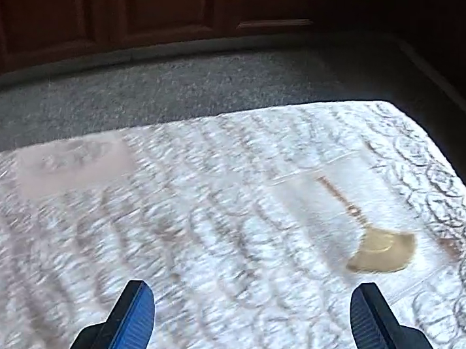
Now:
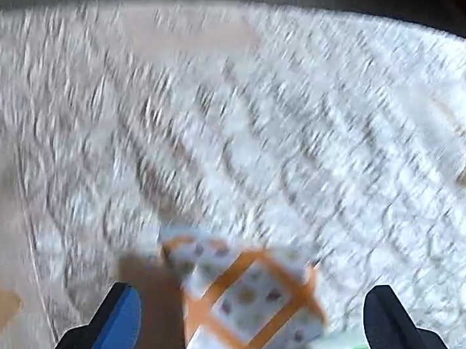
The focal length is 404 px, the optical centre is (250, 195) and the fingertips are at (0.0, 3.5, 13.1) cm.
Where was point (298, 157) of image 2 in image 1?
[165, 277]
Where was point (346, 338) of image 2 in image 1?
out of view
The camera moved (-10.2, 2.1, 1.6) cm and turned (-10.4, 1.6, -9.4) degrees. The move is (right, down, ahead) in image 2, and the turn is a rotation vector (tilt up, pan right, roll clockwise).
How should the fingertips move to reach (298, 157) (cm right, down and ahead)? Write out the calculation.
In image 1: (165, 277)
Lens distortion: small
With the camera's turn undone = (165, 277) rotated by (10.4, -1.6, 9.4) degrees = (149, 188)
Disparity in x = 149 - 298 = -149 px
Pixels from centre = 149 - 250 = -101 px
Depth = (focal length * move right - pixels from centre * move ahead) / disparity = (404 * (-10.2) - (-101) * 1.6) / (-149) = (-4120.8 - (-161.6)) / (-149) = -3959.2 / (-149) = 26.6 cm
Right of the camera = (x - centre x) * depth / focal length = (298 - 250) * 26.6 / 404 = 3.2 cm
Down from the camera = (y - centre y) * depth / focal length = (157 - 195) * 26.6 / 404 = -2.5 cm
From the fingertips = (right, down, depth) - fingertips = (3.2, -2.5, 26.6) - (0.0, 3.5, 13.1) = (3.2, -6.0, 13.5) cm
Between the fingers? no
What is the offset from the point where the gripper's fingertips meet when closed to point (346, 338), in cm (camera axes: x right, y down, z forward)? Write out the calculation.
In image 1: out of view, so can't triangulate
Depth by eye ≈ 17.8 cm
Right of the camera ≈ 4.5 cm
Down from the camera ≈ 6.7 cm
From the fingertips = (right, down, depth) - fingertips = (4.5, 6.7, 17.8) - (0.0, 3.5, 13.1) = (4.5, 3.2, 4.7) cm
Between the fingers? no
